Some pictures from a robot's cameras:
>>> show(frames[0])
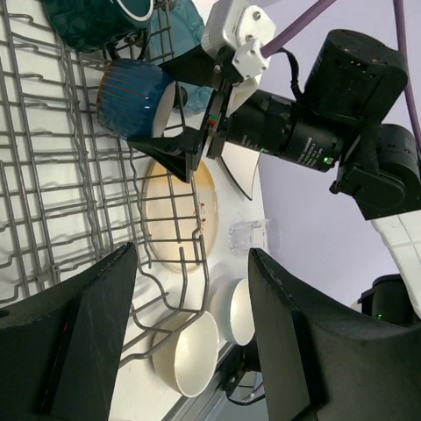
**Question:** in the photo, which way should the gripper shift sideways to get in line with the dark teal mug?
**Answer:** left

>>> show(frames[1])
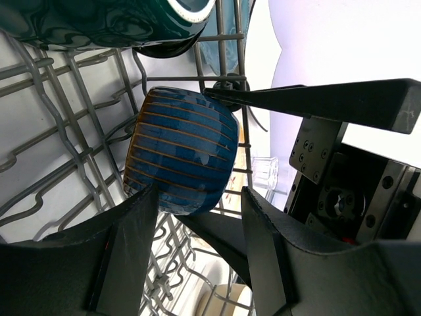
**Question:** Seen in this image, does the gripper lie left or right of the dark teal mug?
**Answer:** right

